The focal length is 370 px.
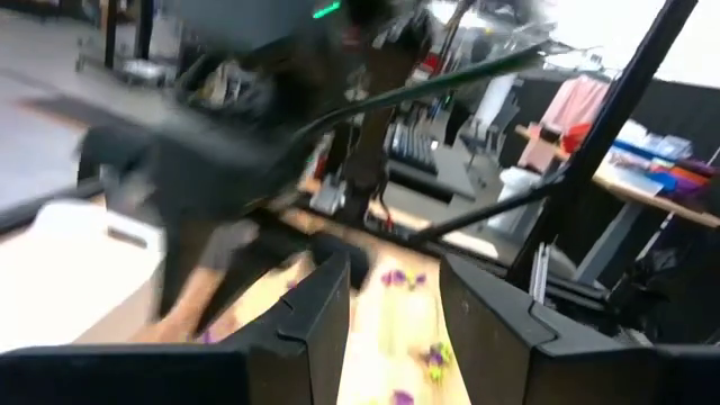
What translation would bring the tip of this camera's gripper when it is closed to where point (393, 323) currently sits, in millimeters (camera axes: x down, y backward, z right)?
(146, -400, 32)

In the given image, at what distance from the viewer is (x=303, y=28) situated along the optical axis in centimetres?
15.9

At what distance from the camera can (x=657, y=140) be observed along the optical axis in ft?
7.241

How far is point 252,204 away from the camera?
16.8cm

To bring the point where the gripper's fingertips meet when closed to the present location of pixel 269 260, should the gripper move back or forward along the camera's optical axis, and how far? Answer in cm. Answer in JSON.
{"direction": "forward", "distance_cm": 10.1}

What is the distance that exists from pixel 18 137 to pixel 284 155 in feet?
9.658

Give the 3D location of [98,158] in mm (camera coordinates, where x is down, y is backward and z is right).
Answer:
(-27, -204, -150)

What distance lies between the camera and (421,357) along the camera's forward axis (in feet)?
1.529

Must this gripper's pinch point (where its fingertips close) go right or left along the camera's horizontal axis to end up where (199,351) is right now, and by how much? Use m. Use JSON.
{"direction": "left", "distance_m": 0.026}

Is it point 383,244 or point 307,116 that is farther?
point 383,244

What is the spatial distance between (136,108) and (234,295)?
385.8 centimetres

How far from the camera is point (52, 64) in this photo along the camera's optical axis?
361.4cm

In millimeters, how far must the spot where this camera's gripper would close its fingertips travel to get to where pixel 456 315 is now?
24

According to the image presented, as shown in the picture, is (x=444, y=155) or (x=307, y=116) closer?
(x=307, y=116)

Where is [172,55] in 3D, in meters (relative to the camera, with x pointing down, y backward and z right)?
(-1.904, -4.583, -2.416)

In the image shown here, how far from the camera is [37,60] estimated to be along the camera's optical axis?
3575 mm

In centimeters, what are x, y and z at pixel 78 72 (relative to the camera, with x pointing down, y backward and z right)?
(-136.2, -368.4, -291.3)

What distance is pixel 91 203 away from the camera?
20.25 inches

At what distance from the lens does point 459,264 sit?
0.313 ft

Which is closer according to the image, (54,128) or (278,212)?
(278,212)

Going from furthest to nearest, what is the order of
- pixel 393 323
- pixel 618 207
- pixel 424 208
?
pixel 618 207
pixel 424 208
pixel 393 323

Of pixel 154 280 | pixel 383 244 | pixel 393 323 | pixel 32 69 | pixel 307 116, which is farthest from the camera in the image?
pixel 32 69

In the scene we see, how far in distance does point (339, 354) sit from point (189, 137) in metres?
0.114

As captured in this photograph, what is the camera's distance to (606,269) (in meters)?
2.311

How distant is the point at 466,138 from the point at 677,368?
204.41 inches

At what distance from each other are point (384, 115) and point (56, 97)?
357.1 cm

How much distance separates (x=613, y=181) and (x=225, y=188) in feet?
7.040
